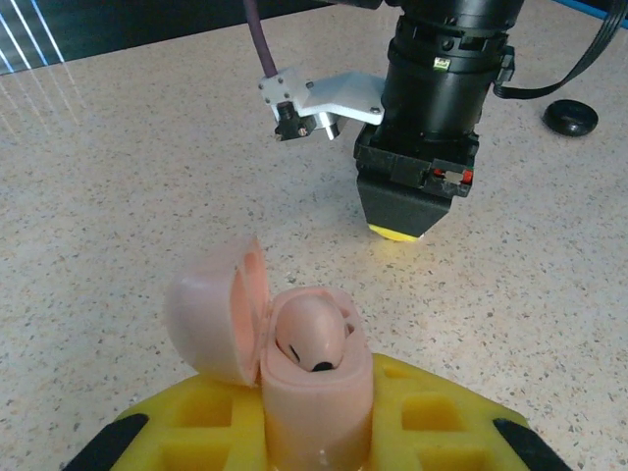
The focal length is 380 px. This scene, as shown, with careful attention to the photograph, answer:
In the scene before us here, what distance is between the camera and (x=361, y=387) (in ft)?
0.20

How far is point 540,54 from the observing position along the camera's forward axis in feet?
1.67

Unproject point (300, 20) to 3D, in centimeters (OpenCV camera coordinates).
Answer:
(-1.9, -31.8, 56.2)

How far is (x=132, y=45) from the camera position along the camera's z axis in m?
0.50

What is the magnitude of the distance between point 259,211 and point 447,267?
6.03 inches

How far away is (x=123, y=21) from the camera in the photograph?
1.563ft

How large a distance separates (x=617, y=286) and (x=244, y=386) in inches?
12.11

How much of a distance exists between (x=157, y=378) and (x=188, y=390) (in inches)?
7.10

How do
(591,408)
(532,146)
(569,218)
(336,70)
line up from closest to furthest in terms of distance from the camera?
(591,408) < (569,218) < (532,146) < (336,70)

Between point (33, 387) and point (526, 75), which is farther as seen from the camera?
point (526, 75)

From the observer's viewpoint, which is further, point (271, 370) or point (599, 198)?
point (599, 198)

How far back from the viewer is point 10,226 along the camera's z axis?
0.979 feet

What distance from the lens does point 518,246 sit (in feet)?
0.97

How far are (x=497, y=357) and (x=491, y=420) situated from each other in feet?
0.67

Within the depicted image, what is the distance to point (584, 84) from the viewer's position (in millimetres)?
456

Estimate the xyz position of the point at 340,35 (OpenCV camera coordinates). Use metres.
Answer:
(0.038, -0.278, 0.530)

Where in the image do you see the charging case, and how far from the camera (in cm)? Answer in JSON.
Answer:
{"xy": [317, 396], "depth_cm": 5.9}

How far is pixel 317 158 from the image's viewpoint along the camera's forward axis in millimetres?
358
